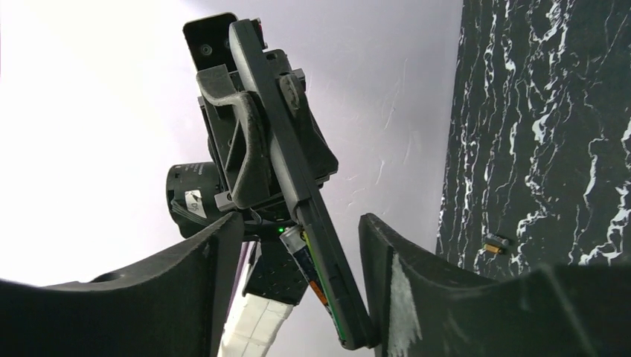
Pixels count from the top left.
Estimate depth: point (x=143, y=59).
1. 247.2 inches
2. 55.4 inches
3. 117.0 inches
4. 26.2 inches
4.
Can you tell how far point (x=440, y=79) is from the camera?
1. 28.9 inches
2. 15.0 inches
1.
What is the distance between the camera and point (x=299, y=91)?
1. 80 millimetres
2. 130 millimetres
2.
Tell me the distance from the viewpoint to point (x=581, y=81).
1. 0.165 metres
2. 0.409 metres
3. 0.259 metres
2.
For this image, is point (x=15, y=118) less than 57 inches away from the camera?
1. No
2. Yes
2.
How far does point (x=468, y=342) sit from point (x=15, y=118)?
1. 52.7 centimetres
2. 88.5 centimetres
2.
